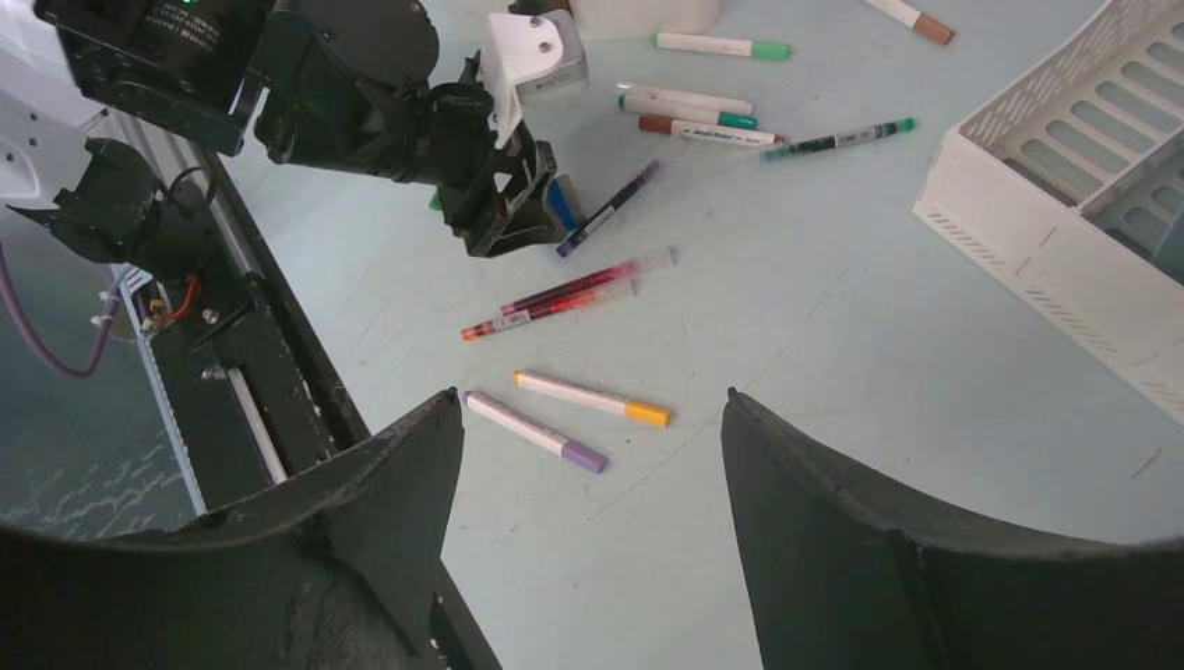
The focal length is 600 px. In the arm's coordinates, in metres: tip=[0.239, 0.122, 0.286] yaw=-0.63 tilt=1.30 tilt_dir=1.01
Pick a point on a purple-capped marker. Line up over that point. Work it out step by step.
Purple-capped marker: pixel (564, 447)
Where the gripper would land: (689, 519)
Gap right in the image ≈ -0.085 m
Gap up in the image ≈ 0.051 m
Image right, in the arm's axes = (cos(yaw), sin(yaw)) = (cos(-0.63), sin(-0.63)) = (0.808, -0.589)
Image up, in the arm's axes = (-sin(yaw), cos(yaw)) = (0.589, 0.808)
Move = gap right * image right + gap up * image up = -0.085 * (0.808, -0.589) + 0.051 * (0.589, 0.808) = (-0.039, 0.091) m
Target = tip + move = (0.239, 0.122) + (-0.039, 0.091) = (0.200, 0.213) m
Distance to move = sqrt((-0.039)^2 + 0.091^2) = 0.099 m
Lined up before moving (within 0.02 m)? 0.099 >= 0.02, so no
